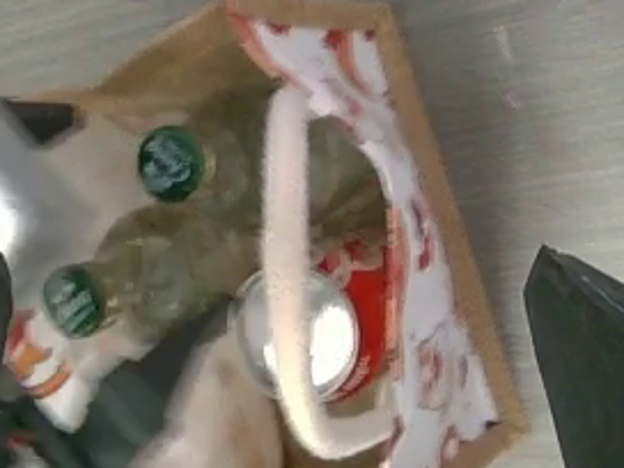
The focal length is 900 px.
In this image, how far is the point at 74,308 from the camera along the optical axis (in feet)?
1.06

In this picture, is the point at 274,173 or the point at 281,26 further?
the point at 281,26

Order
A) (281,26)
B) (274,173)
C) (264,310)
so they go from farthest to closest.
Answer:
(264,310) → (281,26) → (274,173)

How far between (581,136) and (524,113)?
0.03 m

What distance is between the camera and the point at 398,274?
0.993 ft

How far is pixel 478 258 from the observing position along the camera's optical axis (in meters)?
0.44

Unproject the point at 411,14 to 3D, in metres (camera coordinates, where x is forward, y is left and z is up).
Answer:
(0.434, -0.048, 0.107)

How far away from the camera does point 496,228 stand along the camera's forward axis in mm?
430

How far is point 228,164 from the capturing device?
314 millimetres

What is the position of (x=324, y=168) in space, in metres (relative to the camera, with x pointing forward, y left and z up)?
(0.355, -0.005, 0.026)

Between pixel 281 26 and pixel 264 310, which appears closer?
pixel 281 26

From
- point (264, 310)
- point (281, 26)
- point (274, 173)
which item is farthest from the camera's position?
point (264, 310)

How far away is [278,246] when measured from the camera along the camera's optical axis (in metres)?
0.23

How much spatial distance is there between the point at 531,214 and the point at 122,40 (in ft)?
0.81

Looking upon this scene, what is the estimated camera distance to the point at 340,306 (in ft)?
1.12

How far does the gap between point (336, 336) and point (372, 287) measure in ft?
0.08

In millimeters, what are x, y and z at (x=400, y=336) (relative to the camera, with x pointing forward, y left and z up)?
(306, -29, -34)

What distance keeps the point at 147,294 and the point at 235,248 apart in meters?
0.04

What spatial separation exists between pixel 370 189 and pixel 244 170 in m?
0.08

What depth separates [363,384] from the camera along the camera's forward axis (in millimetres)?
356

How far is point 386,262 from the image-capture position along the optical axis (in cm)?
36.8

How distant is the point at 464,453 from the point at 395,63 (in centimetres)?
17.7
